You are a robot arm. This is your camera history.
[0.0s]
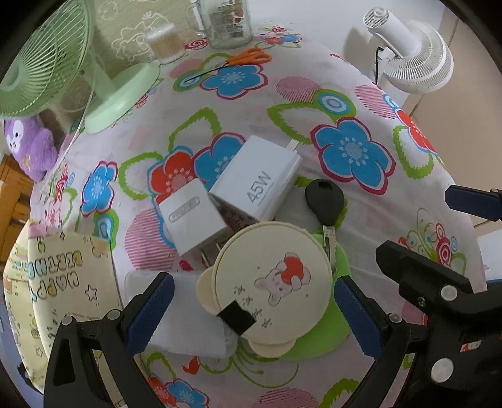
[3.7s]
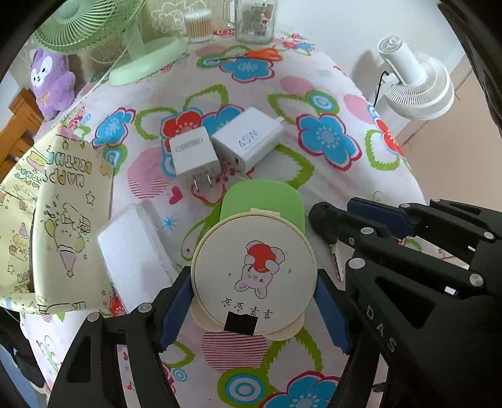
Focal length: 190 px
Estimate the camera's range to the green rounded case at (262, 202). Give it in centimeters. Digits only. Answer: 16.7
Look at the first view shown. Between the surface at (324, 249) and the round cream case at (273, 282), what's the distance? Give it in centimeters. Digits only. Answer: 4.6
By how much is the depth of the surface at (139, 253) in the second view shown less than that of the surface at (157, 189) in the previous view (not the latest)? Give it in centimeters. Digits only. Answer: 3.6
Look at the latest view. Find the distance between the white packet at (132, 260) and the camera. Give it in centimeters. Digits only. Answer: 12.8
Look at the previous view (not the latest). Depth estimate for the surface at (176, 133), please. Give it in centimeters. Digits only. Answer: 18.1
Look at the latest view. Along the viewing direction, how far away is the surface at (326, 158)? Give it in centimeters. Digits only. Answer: 18.9
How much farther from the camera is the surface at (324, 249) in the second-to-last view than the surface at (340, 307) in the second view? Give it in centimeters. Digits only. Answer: 5.8
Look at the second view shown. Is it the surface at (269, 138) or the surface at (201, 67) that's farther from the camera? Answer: surface at (201, 67)
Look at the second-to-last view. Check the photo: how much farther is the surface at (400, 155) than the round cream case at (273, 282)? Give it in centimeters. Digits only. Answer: 4.0
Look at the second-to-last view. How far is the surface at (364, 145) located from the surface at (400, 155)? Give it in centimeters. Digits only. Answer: 4.4
